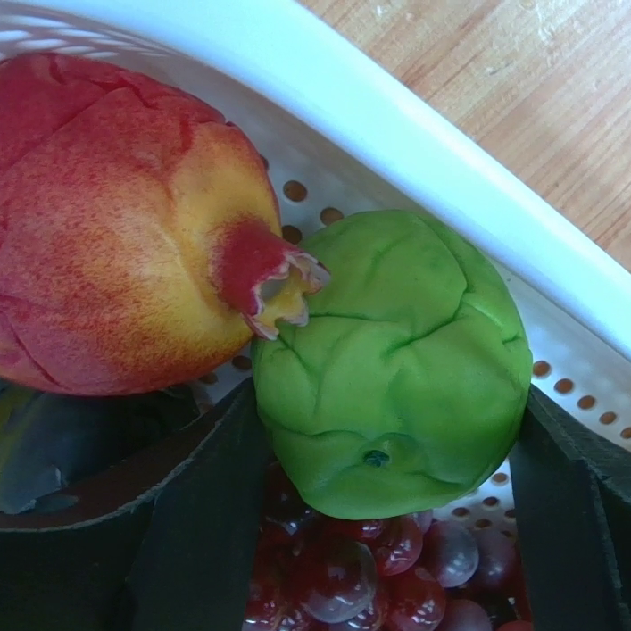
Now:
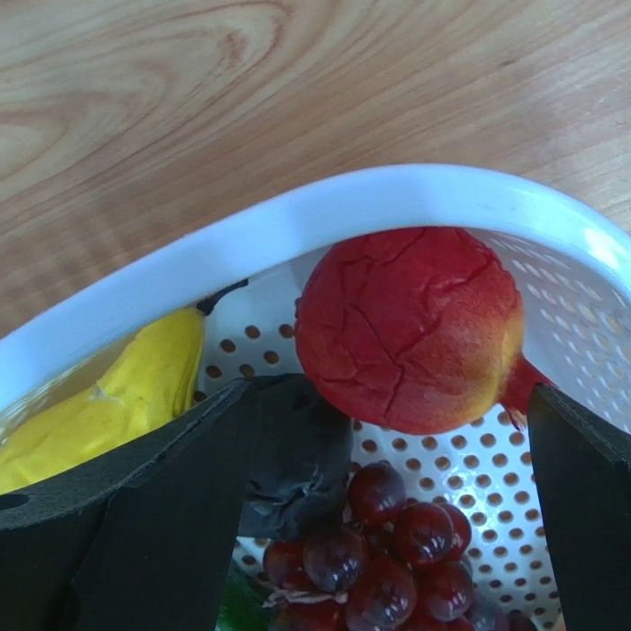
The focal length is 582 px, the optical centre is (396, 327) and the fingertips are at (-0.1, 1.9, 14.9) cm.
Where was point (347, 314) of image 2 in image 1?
out of view
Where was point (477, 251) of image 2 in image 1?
[79, 81]
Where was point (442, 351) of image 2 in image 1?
[34, 265]
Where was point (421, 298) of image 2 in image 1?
out of view
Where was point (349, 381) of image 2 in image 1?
out of view
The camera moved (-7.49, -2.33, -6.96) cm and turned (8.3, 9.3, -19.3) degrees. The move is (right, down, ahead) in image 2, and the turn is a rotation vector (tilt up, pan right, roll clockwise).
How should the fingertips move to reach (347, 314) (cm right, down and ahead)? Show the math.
In image 1: out of view, so can't triangulate
Depth ≈ 15.3 cm
Right of the camera = (x - centre x) * depth / focal length = (347 - 396) * 15.3 / 582 = -1.3 cm
Down from the camera = (y - centre y) * depth / focal length = (314 - 327) * 15.3 / 582 = -0.3 cm
From the fingertips = (right, down, depth) - fingertips = (-1.3, -0.3, 15.3) - (-0.1, 1.9, 14.9) = (-1.2, -2.2, 0.4) cm
Would closing now pinch that exact spot? no
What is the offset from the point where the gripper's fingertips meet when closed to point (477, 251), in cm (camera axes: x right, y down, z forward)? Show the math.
In image 1: (79, 81)
Lens distortion: small
Corrected for the turn = (79, 81) rotated by (-8.3, -9.3, 19.3) degrees = (64, 49)
Disparity in x = 64 - 477 = -413 px
Pixels from centre = 64 - 396 = -332 px
Depth = (focal length * move right - pixels from centre * move ahead) / disparity = (582 * (-7.49) - (-332) * (-6.96)) / (-413) = (-4359.18 - 2310.72) / (-413) = -6669.9 / (-413) = 16.1 cm
Right of the camera = (x - centre x) * depth / focal length = (477 - 396) * 16.1 / 582 = 2.2 cm
Down from the camera = (y - centre y) * depth / focal length = (251 - 327) * 16.1 / 582 = -2.1 cm
From the fingertips = (right, down, depth) - fingertips = (2.2, -2.1, 16.1) - (-0.1, 1.9, 14.9) = (2.3, -4.0, 1.2) cm
Would closing now pinch that exact spot? no
